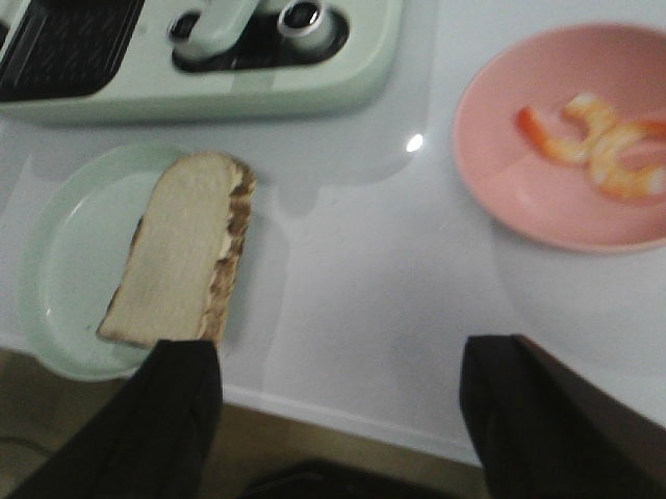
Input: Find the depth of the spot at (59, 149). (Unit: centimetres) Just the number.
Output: 47
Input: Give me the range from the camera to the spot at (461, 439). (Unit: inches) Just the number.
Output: 11
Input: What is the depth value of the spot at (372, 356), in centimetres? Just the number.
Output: 30
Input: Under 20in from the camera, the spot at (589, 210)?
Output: yep
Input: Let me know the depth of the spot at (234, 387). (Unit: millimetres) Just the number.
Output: 326
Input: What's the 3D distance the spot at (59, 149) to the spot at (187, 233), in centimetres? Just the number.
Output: 22
